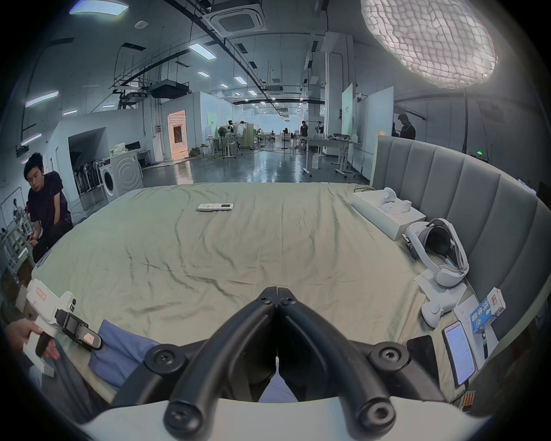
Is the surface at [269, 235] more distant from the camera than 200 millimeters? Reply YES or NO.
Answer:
YES
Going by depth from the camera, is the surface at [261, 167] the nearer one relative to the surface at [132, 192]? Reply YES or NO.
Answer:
NO
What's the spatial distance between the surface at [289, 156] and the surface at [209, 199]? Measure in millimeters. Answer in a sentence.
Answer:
It comes to 4750 millimeters.
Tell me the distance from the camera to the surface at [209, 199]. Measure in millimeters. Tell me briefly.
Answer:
Depth: 776 millimeters.
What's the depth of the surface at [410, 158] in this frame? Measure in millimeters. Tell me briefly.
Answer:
Roughly 549 millimeters.
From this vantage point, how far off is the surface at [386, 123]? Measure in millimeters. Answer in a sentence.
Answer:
That's 1946 millimeters.
